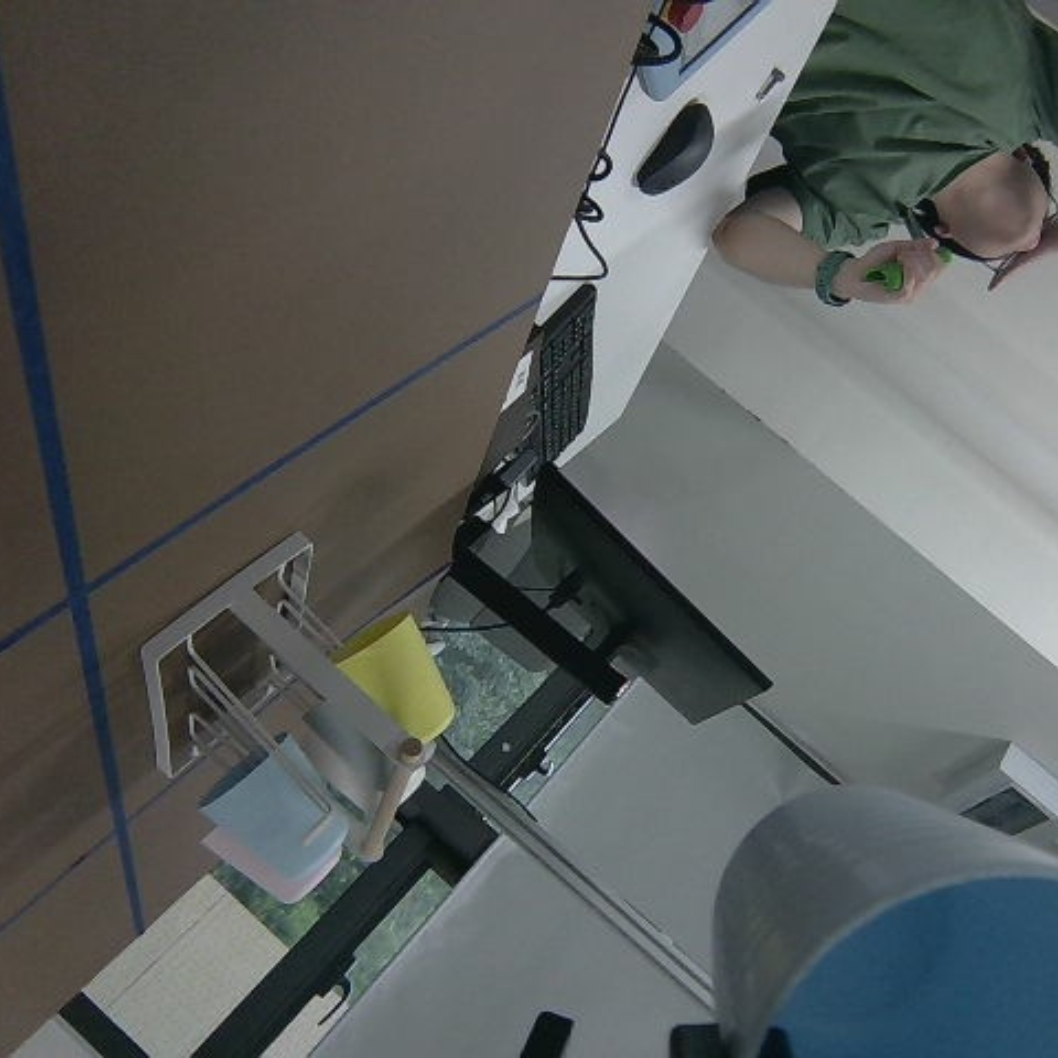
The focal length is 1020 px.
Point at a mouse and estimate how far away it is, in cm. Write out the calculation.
Location: (677, 155)
Opposite edges: (648, 195), (709, 111)
Apparent size = √((709 - 648)² + (195 - 111)²) = 104 px
Physical size ≈ 10.5 cm
Depth = focal length · physical size / apparent size = 1020 · 10.5 / 104 = 103.0 cm
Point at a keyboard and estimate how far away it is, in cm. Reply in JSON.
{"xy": [563, 340], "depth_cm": 120.5}
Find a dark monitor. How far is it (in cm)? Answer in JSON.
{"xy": [642, 622], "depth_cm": 114.2}
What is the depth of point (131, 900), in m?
1.02
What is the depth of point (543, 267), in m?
0.75
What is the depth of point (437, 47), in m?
0.46
